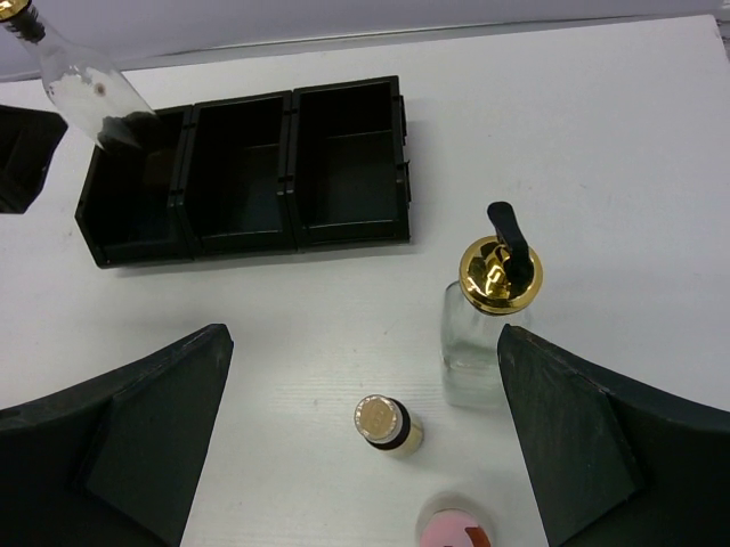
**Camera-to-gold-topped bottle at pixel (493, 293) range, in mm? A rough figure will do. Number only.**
189

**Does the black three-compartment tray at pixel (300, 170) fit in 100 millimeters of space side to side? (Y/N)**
N

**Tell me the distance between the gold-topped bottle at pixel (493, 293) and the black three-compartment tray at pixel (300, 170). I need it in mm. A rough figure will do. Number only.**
333

